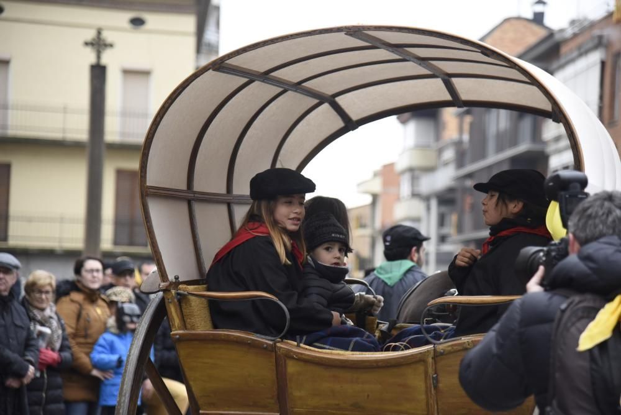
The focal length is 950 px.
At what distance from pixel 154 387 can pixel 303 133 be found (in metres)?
2.52

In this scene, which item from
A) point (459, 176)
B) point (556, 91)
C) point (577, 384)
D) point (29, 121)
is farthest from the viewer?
point (459, 176)

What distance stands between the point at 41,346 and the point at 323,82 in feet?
10.7

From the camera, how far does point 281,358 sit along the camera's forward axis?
545 centimetres

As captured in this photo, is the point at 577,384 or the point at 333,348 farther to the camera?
the point at 333,348

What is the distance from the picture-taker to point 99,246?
12609mm

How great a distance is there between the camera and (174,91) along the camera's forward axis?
5867mm

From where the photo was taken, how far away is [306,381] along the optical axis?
542 centimetres

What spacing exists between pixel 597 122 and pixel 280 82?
7.87ft

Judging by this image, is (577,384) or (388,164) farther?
(388,164)

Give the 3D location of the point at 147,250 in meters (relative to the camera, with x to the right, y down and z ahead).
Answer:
(-5.81, 1.52, 33.69)

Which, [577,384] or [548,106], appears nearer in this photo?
[577,384]

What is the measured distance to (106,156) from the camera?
32969mm

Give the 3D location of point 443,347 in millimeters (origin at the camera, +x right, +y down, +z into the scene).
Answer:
(719, 756, 5102)

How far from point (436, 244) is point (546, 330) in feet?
169

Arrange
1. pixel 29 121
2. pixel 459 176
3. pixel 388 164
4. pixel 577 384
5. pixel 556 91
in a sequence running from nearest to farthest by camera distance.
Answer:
pixel 577 384 < pixel 556 91 < pixel 29 121 < pixel 459 176 < pixel 388 164

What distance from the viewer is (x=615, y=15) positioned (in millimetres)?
19562

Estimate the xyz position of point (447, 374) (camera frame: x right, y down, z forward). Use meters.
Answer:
(0.74, 0.90, 5.12)

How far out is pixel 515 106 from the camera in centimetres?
704

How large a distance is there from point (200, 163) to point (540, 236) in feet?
8.37

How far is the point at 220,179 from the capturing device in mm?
7293

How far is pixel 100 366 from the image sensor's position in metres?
8.30

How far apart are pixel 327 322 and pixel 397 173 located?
189ft
